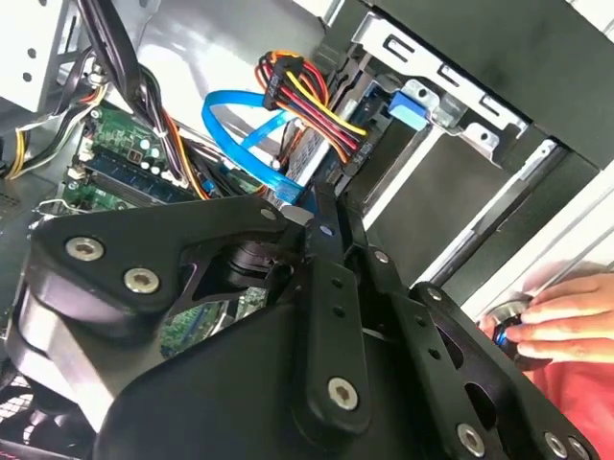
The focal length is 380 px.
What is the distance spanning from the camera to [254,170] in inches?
6.55

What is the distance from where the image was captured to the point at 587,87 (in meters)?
0.147

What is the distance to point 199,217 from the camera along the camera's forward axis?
97mm

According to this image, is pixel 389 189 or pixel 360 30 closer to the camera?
pixel 360 30

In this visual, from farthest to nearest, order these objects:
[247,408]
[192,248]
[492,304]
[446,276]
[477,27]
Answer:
[492,304] → [446,276] → [477,27] → [192,248] → [247,408]

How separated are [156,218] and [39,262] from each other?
0.091ft

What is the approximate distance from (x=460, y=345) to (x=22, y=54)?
191 millimetres

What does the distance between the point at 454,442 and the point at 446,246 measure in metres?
0.139

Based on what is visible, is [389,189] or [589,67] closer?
[589,67]

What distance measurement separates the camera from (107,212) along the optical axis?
0.083 m

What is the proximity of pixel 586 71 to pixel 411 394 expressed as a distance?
0.474 feet

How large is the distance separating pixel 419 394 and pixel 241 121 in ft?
0.958

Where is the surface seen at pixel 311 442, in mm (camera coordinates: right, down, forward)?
(1, 35, 61)

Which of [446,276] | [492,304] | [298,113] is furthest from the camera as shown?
[492,304]

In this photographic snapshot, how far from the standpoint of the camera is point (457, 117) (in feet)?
0.552

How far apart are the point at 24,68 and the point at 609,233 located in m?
0.499

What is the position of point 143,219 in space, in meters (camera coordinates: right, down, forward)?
(-0.037, -0.002, 0.086)

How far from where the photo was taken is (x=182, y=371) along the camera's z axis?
63mm

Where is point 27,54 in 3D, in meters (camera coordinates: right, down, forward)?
(-0.110, -0.068, 0.148)

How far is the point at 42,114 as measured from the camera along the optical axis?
8.94 inches

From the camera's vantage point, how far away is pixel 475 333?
0.358 feet

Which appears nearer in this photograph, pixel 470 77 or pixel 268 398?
pixel 268 398

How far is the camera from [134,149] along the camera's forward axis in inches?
12.56
